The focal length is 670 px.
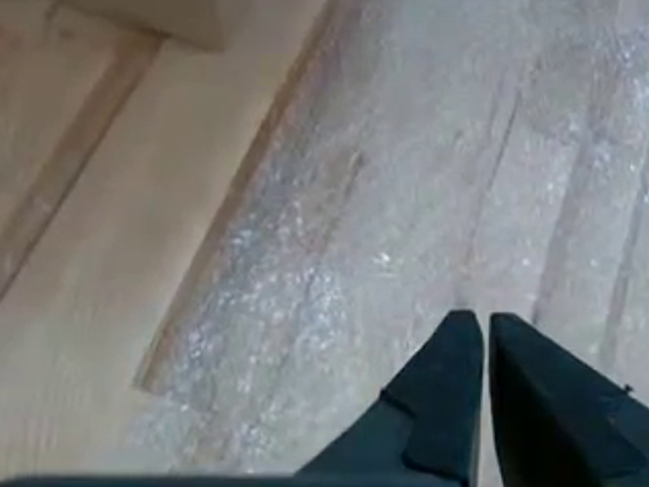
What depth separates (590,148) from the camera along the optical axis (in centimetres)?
39.3

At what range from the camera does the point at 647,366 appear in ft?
1.164

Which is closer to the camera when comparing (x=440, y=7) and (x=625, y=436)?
(x=625, y=436)

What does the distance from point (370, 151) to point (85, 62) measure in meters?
0.161

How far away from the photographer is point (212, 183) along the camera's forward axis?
366 mm

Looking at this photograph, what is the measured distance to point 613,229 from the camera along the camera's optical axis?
0.378 meters

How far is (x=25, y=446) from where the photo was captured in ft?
1.056

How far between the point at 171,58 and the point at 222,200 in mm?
89

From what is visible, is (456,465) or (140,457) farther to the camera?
(140,457)

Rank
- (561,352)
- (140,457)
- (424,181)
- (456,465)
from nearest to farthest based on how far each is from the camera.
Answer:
1. (456,465)
2. (561,352)
3. (140,457)
4. (424,181)

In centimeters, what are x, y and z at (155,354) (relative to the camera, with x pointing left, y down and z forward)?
(8.0, 5.3, 33.8)

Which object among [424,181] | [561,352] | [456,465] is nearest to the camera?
[456,465]

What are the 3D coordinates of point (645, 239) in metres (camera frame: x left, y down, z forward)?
(-0.194, -0.002, 0.378)

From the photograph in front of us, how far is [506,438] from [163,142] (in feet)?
1.023

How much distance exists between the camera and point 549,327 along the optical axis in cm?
35.7

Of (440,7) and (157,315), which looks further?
(440,7)

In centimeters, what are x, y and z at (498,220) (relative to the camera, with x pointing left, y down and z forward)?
(-10.0, -1.3, 37.4)

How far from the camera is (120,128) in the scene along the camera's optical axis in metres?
0.371

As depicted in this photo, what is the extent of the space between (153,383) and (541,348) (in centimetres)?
27.6

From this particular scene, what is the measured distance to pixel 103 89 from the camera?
37.7 cm

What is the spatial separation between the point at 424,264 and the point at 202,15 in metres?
0.175

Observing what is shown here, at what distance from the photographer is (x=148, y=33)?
0.389 meters

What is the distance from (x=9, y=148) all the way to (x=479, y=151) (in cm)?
25.1
